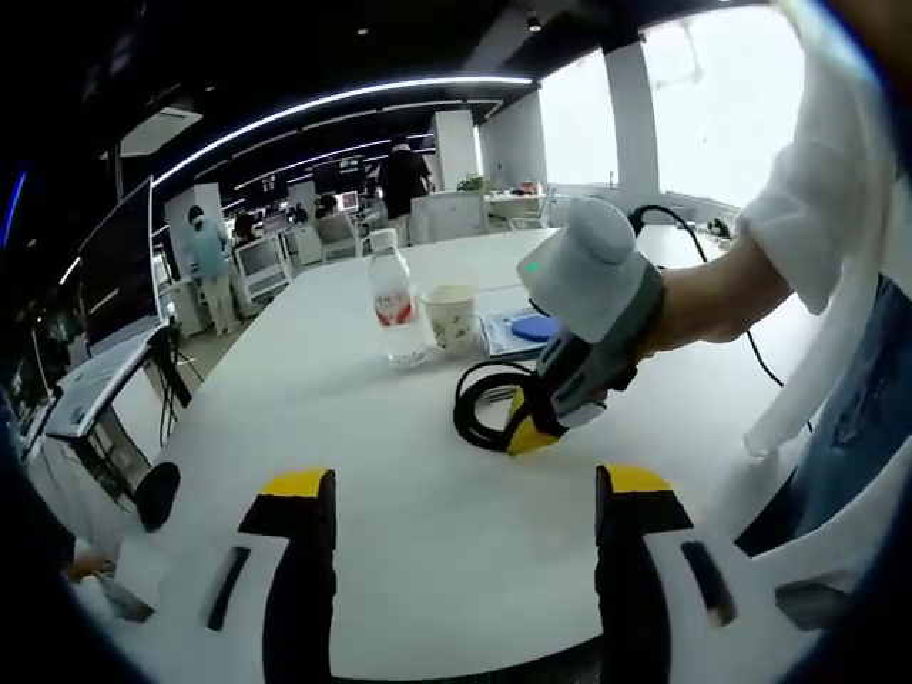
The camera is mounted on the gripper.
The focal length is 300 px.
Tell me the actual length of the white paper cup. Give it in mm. 97 mm
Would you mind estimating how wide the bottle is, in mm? 46 mm
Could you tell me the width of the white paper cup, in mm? 56 mm
